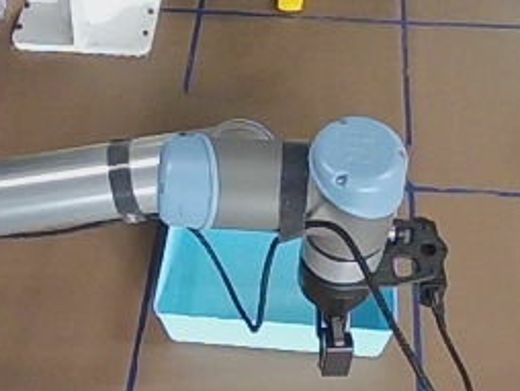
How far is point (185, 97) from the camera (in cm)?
135.4
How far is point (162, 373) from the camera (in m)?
1.057
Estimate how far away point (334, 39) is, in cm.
144.4
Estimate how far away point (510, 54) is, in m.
1.419
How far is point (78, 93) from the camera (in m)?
1.357
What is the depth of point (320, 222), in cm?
59.0
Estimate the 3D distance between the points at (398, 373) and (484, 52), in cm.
67.4
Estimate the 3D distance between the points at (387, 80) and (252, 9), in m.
0.313
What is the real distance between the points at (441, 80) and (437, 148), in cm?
16.3
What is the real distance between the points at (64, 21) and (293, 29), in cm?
43.6
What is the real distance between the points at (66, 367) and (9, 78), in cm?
58.8
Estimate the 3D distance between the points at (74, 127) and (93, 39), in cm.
20.0
